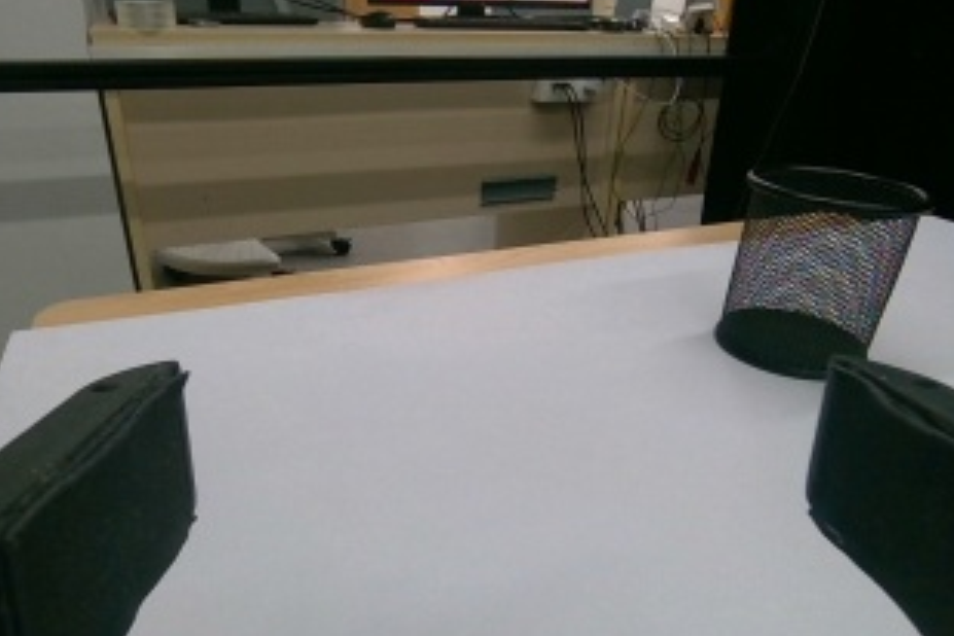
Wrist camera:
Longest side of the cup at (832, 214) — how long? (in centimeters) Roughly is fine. 12
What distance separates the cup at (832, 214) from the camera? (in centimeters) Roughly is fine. 32
